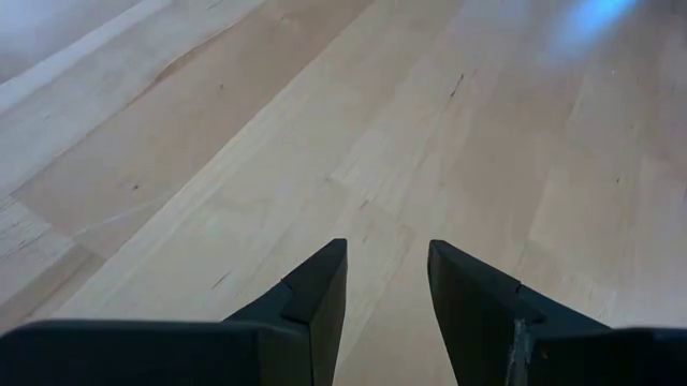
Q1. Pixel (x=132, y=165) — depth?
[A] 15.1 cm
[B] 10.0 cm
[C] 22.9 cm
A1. [A]

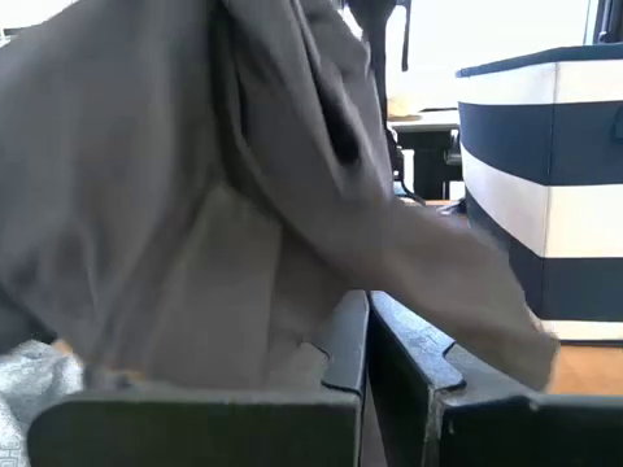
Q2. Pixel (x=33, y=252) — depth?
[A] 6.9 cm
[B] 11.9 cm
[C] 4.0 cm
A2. [B]

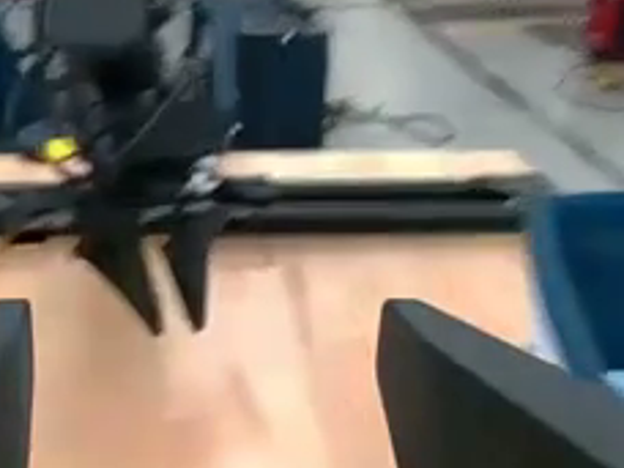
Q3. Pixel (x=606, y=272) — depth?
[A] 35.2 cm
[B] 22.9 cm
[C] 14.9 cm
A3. [A]

